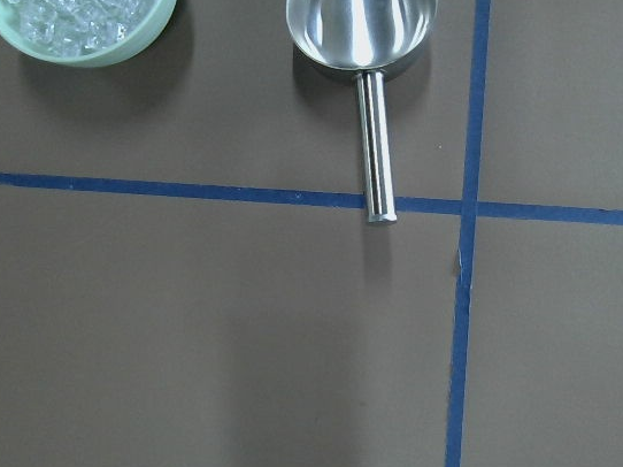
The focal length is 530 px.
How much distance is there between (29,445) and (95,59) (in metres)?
0.28

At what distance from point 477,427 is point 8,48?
438mm

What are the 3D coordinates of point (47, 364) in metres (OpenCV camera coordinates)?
(-0.191, 0.094, 0.393)

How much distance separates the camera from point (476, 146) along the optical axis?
1.175 ft

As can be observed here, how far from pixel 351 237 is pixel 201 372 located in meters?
0.14

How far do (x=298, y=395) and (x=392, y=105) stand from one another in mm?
211

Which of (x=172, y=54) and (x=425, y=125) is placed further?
(x=172, y=54)

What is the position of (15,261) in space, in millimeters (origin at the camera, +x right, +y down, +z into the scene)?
(-218, 21, 401)

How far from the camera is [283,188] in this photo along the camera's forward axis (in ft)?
1.23

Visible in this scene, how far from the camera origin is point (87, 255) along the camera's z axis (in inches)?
15.47

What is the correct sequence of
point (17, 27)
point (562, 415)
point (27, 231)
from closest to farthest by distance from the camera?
point (562, 415) < point (17, 27) < point (27, 231)

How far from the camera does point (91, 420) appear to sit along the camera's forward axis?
38.6 cm

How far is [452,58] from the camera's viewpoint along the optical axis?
0.36 meters

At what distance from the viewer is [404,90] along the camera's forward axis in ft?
1.20

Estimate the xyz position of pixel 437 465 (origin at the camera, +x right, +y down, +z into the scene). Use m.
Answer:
(0.084, 0.154, 0.350)

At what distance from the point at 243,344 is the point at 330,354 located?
6.2 centimetres

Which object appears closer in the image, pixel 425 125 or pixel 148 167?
pixel 425 125

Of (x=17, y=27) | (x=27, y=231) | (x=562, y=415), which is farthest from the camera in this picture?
(x=27, y=231)

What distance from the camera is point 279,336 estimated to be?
1.214 feet

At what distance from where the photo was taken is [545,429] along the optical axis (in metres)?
0.34

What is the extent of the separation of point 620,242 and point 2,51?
0.47 m

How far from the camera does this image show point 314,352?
36.6 cm
